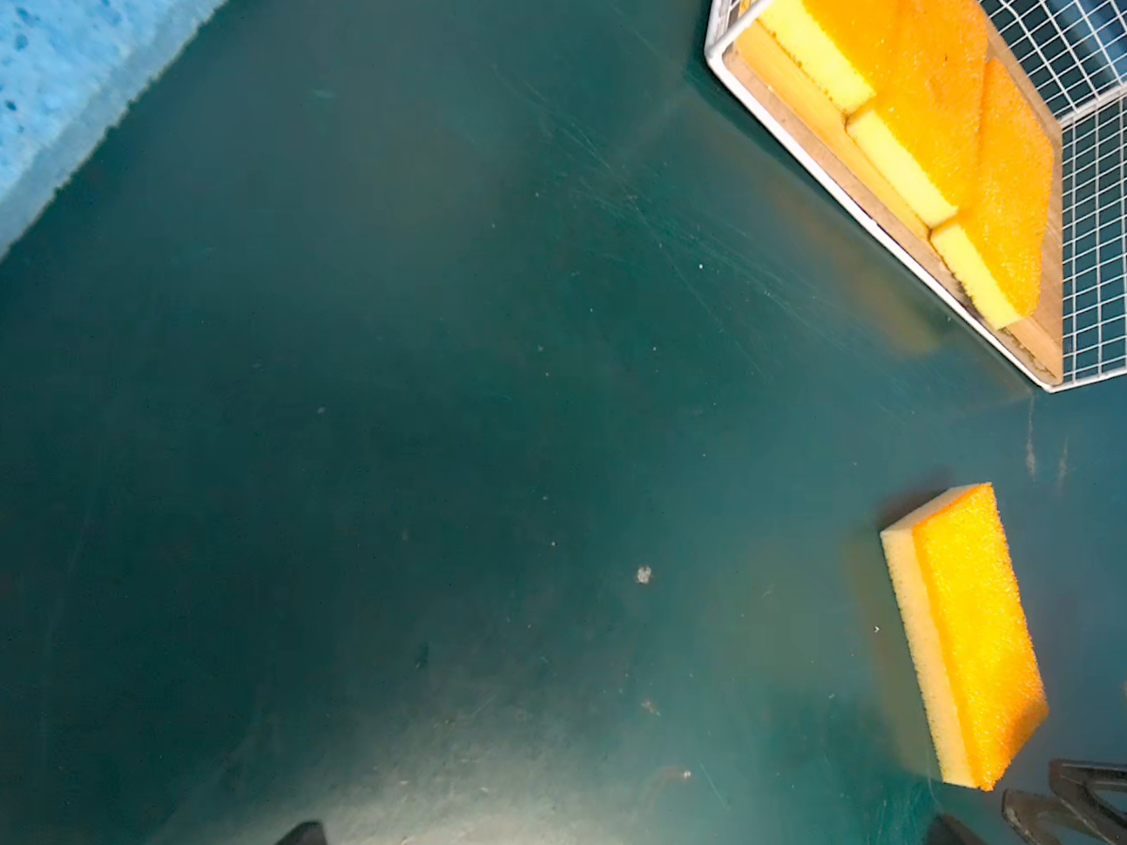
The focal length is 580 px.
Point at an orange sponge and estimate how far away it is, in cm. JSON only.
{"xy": [942, 545], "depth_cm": 25.2}
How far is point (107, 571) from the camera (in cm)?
11.5
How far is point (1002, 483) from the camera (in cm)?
32.6
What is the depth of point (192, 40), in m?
0.132
